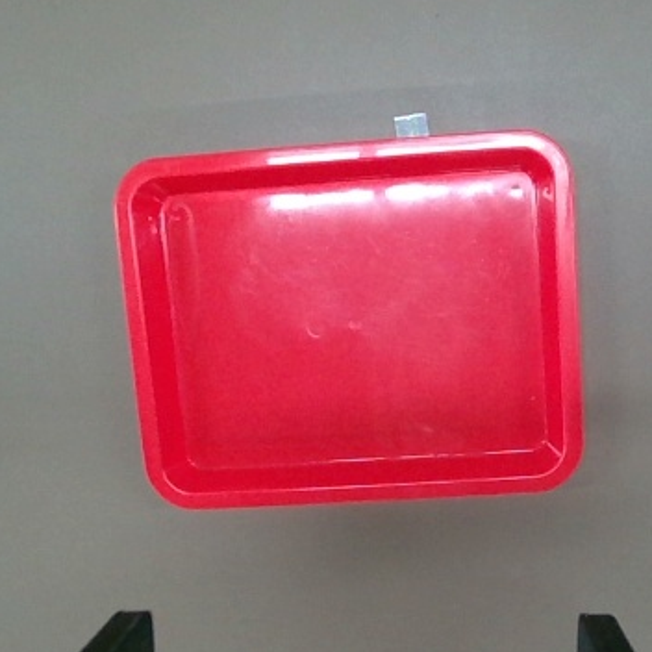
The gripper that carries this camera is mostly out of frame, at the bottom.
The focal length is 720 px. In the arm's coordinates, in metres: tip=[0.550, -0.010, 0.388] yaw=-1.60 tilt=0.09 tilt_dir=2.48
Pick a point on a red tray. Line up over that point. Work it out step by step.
Red tray: at (356, 321)
Spot straight below the gripper: (428, 354)
Offset right in the picture ≈ -0.056 m
Offset up in the picture ≈ 0.026 m
Picture right, in the arm's axes = (cos(yaw), sin(yaw)) = (cos(-1.60), sin(-1.60)) = (-0.029, -1.000)
Picture up, in the arm's axes = (-sin(yaw), cos(yaw)) = (1.000, -0.029)
Move = offset right × picture right + offset up × picture up = -0.056 × (-0.029, -1.000) + 0.026 × (1.000, -0.029) = (0.028, 0.055) m
New position = tip + move = (0.550, -0.010) + (0.028, 0.055) = (0.578, 0.045) m
Length of the move = √(0.028² + 0.055²) = 0.062 m
Lined up before the move (within 0.02 m)? 0.062 ≥ 0.02, so no
